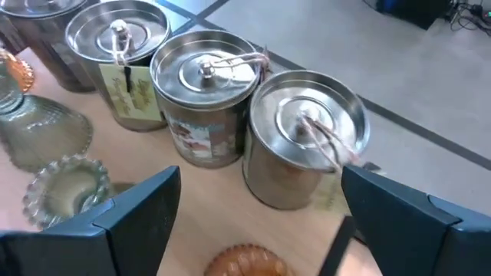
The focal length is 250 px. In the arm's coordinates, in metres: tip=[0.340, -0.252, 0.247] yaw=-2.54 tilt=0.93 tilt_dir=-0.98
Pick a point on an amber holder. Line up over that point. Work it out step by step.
Amber holder: pixel (246, 260)
Spot straight below the gripper: (256, 232)
Offset right in the image: about -0.008 m
Offset up in the image: about -0.022 m
Image right, in the arm's axes = (cos(yaw), sin(yaw)) = (cos(-2.54), sin(-2.54)) = (-0.824, -0.566)
Image up, in the arm's axes = (-sin(yaw), cos(yaw)) = (0.566, -0.824)
Move = offset right * image right + offset up * image up = -0.008 * (-0.824, -0.566) + (-0.022) * (0.566, -0.824) = (-0.006, 0.023) m
Goal = tip + move = (0.340, -0.252) + (-0.006, 0.023) = (0.334, -0.229) m
Distance to move = sqrt((-0.006)^2 + 0.023^2) = 0.024 m
Already lined up (within 0.02 m)? 0.024 >= 0.02, so no
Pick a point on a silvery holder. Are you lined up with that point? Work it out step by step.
Silvery holder: pixel (70, 186)
Spot straight below the gripper: (256, 232)
Offset right in the image: about -0.104 m
Offset up in the image: about 0.004 m
Image right, in the arm's axes = (cos(yaw), sin(yaw)) = (cos(-2.54), sin(-2.54)) = (-0.824, -0.566)
Image up, in the arm's axes = (-sin(yaw), cos(yaw)) = (0.566, -0.824)
Move = offset right * image right + offset up * image up = -0.104 * (-0.824, -0.566) + 0.004 * (0.566, -0.824) = (0.088, 0.056) m
Goal = tip + move = (0.340, -0.252) + (0.088, 0.056) = (0.428, -0.196) m
Distance to move = sqrt(0.088^2 + 0.056^2) = 0.104 m
Lined up (within 0.02 m)? 0.104 >= 0.02, so no
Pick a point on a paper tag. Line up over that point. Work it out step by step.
Paper tag: pixel (135, 103)
Spot straight below the gripper: (256, 232)
Offset right in the image: about -0.092 m
Offset up in the image: about 0.078 m
Image right, in the arm's axes = (cos(yaw), sin(yaw)) = (cos(-2.54), sin(-2.54)) = (-0.824, -0.566)
Image up, in the arm's axes = (-sin(yaw), cos(yaw)) = (0.566, -0.824)
Move = offset right * image right + offset up * image up = -0.092 * (-0.824, -0.566) + 0.078 * (0.566, -0.824) = (0.120, -0.012) m
Goal = tip + move = (0.340, -0.252) + (0.120, -0.012) = (0.460, -0.264) m
Distance to move = sqrt(0.120^2 + (-0.012)^2) = 0.121 m
Already lined up (within 0.02 m)? 0.121 >= 0.02, so no
